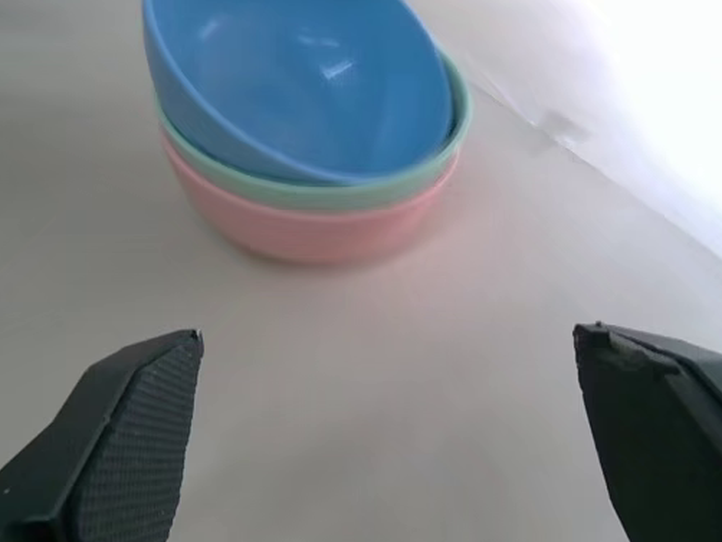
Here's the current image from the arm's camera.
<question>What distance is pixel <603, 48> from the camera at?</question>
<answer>465 millimeters from the camera.</answer>
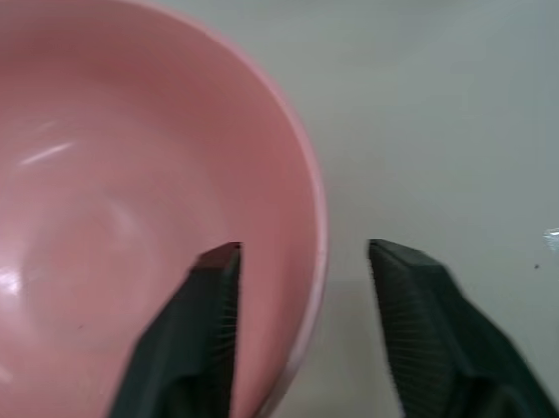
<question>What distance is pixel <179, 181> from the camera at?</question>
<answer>130 millimeters from the camera.</answer>
